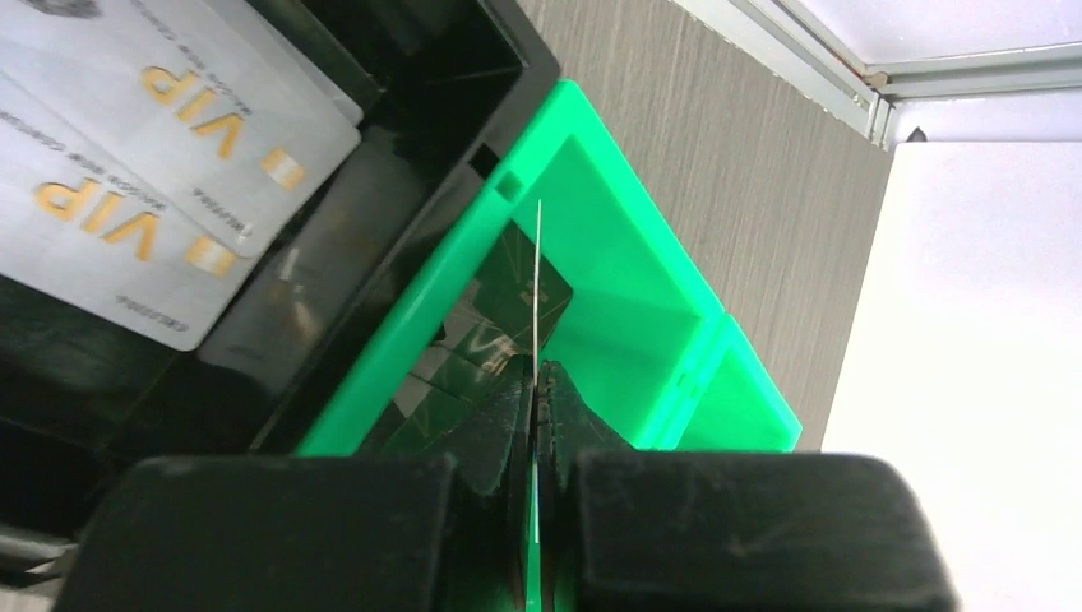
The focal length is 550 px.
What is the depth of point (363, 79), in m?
0.180
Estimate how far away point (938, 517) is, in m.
0.500
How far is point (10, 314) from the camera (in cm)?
13.8
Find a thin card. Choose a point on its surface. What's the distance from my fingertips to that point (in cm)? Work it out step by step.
Where the fingertips would meet: pixel (531, 376), depth ≈ 14.9 cm
Thin card: pixel (106, 249), depth ≈ 14.0 cm
Forward = object depth - fingertip depth = 14.0 - 14.9 = -0.9 cm
Right of the fingertips ≈ -10.9 cm
Down from the fingertips ≈ -3.3 cm
Distance = sqrt(forward^2 + right^2 + down^2) = sqrt((-0.9)^2 + (-10.9)^2 + (-3.3)^2) = 11.4 cm
